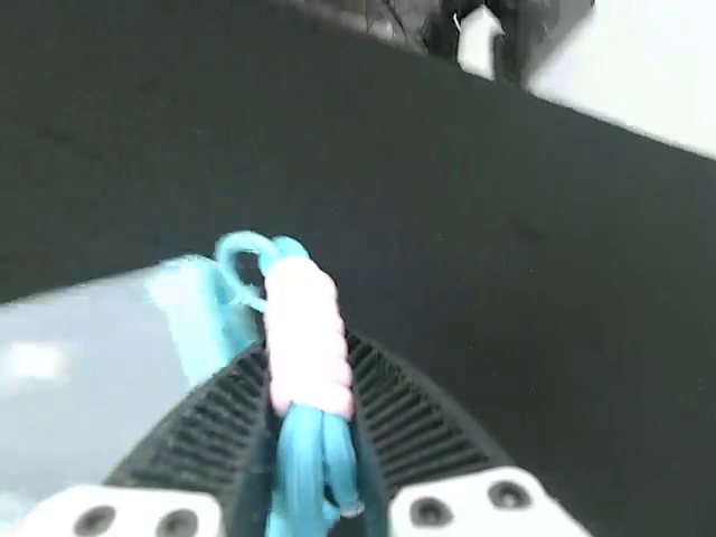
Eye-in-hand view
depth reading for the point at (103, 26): 291 mm
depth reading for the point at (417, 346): 273 mm
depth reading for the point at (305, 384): 108 mm
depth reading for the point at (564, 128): 342 mm
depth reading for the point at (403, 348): 271 mm
